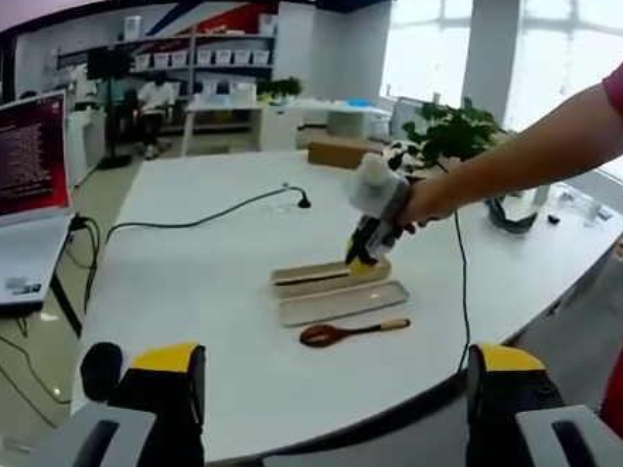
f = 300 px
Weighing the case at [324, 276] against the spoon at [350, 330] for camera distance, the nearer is the spoon.
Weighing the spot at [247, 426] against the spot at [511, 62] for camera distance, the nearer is the spot at [247, 426].
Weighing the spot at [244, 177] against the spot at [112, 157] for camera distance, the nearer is the spot at [244, 177].
